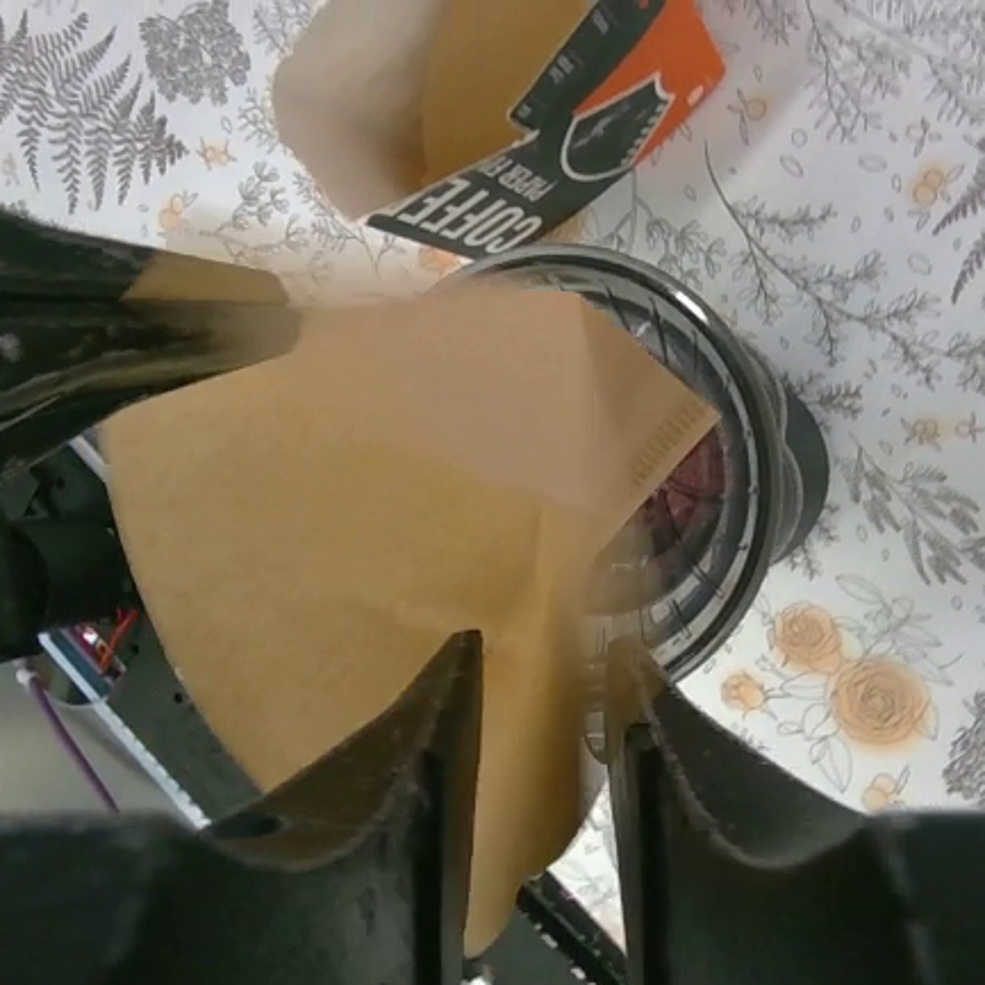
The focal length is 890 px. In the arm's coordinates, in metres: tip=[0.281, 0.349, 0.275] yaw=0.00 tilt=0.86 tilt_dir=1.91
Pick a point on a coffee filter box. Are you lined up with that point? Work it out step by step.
Coffee filter box: pixel (458, 126)
Where the gripper would land if it went straight down: (753, 537)
Error right in the image ≈ -0.107 m
Error up in the image ≈ 0.166 m
Image right, in the arm's axes = (cos(yaw), sin(yaw)) = (cos(0.00), sin(0.00)) = (1.000, 0.000)
Image up, in the arm's axes = (-sin(yaw), cos(yaw)) = (0.000, 1.000)
Move = error right × image right + error up × image up = -0.107 × (1.000, 0.000) + 0.166 × (0.000, 1.000) = (-0.107, 0.166) m
Target = tip + move = (0.281, 0.349) + (-0.107, 0.166) = (0.174, 0.515) m
Length of the move = √((-0.107)² + 0.166²) = 0.197 m
Lined up (within 0.02 m)? 0.197 ≥ 0.02, so no
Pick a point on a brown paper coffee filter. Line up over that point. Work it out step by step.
Brown paper coffee filter: pixel (403, 483)
Where the gripper would land if it went straight down: (753, 537)
Error right in the image ≈ -0.029 m
Error up in the image ≈ 0.028 m
Image right, in the arm's axes = (cos(yaw), sin(yaw)) = (cos(0.00), sin(0.00)) = (1.000, 0.000)
Image up, in the arm's axes = (-sin(yaw), cos(yaw)) = (0.000, 1.000)
Move = error right × image right + error up × image up = -0.029 × (1.000, 0.000) + 0.028 × (0.000, 1.000) = (-0.029, 0.028) m
Target = tip + move = (0.281, 0.349) + (-0.029, 0.028) = (0.252, 0.377) m
Length of the move = √((-0.029)² + 0.028²) = 0.040 m
Lined up before moving (within 0.02 m)? 0.040 ≥ 0.02, so no
